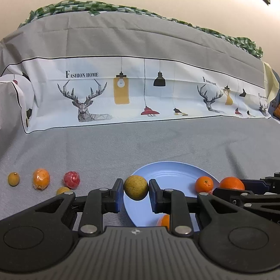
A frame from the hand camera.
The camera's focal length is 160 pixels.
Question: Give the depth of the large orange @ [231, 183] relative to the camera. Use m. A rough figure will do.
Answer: Along the camera's viewing axis, the large orange @ [231, 183] is 0.17 m out.

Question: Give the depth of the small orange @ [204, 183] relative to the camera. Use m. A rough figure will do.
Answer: Along the camera's viewing axis, the small orange @ [204, 183] is 0.28 m out.

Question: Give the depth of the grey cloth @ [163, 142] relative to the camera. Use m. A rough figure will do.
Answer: Along the camera's viewing axis, the grey cloth @ [163, 142] is 0.46 m out.

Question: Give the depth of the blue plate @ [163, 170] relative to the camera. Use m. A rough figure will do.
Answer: Along the camera's viewing axis, the blue plate @ [163, 170] is 0.33 m out.

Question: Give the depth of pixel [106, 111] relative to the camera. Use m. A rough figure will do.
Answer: Along the camera's viewing axis, pixel [106, 111] is 0.59 m out.

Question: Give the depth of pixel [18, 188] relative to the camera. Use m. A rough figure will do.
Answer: Along the camera's viewing axis, pixel [18, 188] is 0.24 m out.

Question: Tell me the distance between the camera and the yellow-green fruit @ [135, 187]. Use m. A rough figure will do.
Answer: Measured from the camera, the yellow-green fruit @ [135, 187] is 0.13 m away.

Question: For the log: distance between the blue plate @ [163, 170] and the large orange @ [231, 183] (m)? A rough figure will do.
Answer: Taking depth into account, the blue plate @ [163, 170] and the large orange @ [231, 183] are 0.18 m apart.

